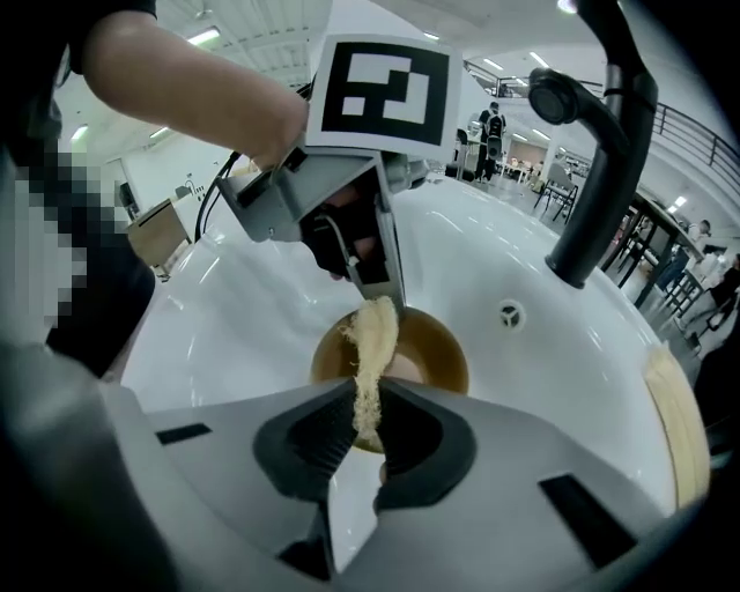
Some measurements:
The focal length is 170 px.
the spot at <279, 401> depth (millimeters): 65
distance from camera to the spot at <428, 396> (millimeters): 72
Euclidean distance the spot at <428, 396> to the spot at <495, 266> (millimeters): 130
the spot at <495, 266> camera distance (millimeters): 138
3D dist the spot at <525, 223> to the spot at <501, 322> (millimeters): 135
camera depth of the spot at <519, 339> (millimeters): 105
